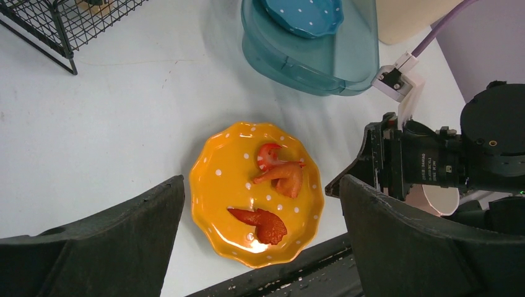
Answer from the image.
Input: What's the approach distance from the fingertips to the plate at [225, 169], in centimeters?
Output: 12.9 centimeters
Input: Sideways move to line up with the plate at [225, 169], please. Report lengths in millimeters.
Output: left: 51 millimeters
